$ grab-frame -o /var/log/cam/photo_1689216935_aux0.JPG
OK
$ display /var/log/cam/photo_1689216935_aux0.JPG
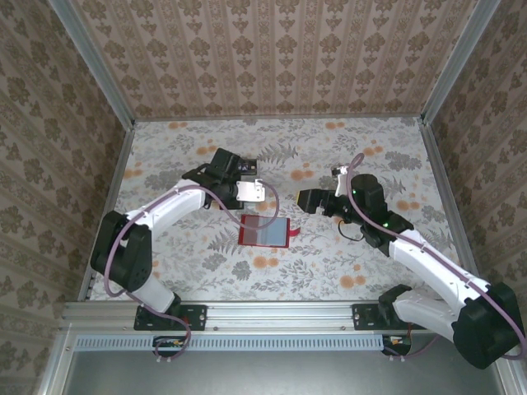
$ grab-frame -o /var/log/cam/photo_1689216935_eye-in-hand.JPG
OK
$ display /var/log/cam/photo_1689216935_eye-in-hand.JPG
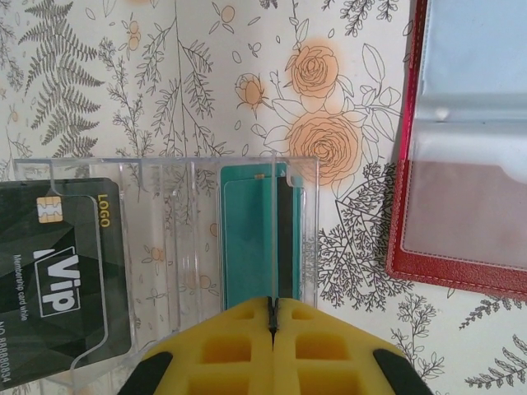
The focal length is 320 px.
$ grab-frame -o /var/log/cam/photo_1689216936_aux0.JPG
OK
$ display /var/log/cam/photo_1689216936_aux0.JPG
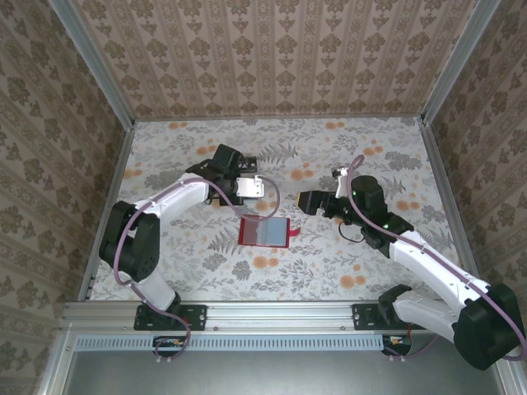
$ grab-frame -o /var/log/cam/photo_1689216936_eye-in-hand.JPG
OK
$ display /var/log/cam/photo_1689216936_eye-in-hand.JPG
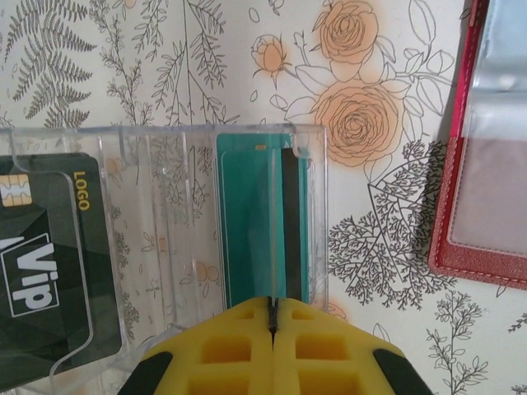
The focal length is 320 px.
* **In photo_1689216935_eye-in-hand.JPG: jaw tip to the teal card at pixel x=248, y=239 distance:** 1.9 inches
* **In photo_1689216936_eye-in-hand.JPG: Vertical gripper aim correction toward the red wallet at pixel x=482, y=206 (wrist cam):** up
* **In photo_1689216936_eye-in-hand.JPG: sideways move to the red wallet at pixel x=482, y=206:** 3.3 inches to the right
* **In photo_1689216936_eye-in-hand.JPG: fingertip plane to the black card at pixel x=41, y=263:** 1.1 inches
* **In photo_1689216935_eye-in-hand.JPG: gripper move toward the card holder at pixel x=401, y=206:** 2.5 inches to the right, 0.0 inches up, 2.6 inches forward
